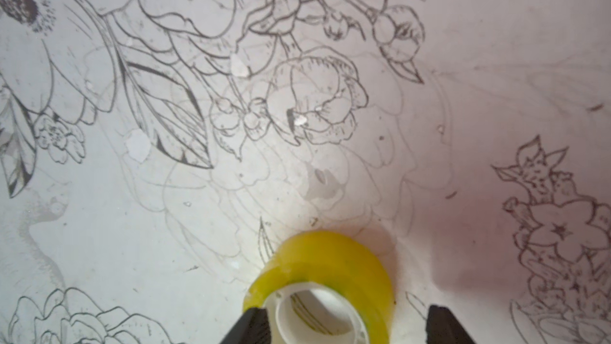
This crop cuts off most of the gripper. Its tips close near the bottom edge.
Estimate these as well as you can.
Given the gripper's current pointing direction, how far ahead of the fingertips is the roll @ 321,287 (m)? 0.006
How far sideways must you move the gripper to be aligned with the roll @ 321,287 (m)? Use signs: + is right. -0.008
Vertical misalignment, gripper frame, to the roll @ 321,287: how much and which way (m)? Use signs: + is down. -0.008
